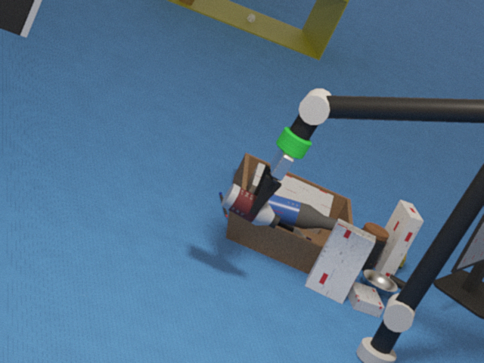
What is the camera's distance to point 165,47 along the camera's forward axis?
426.4 cm

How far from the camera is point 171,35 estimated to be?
441.3cm

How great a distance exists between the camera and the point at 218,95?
4.066 m

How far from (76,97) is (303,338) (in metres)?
1.034

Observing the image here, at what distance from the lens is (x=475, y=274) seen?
3473 millimetres

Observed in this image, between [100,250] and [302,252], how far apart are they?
554mm

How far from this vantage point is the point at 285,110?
4.226 meters

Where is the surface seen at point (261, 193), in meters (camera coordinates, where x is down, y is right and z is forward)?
(0.024, 0.040, 2.815)

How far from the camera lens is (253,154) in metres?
3.735

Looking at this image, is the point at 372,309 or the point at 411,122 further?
the point at 411,122

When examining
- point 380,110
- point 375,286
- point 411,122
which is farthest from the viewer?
point 411,122

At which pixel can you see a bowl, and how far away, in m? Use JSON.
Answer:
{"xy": [379, 282], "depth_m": 3.287}

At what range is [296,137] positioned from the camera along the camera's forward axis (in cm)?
279.0

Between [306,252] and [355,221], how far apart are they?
506 mm

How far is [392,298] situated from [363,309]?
0.241 meters

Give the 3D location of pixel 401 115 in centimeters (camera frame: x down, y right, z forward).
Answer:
(-13.3, 32.2, 273.4)

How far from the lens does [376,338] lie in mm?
2869
